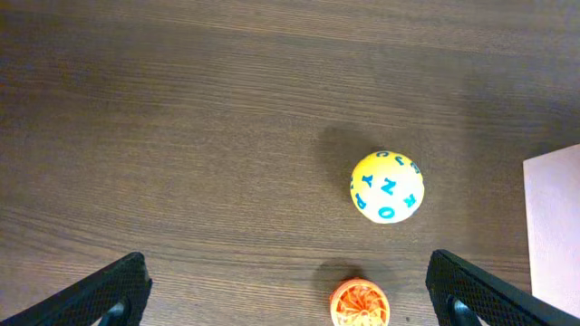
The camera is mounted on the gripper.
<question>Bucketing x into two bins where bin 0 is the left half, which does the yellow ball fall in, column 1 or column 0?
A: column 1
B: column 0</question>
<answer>A</answer>
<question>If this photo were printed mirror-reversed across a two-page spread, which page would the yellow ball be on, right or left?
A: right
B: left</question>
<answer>B</answer>
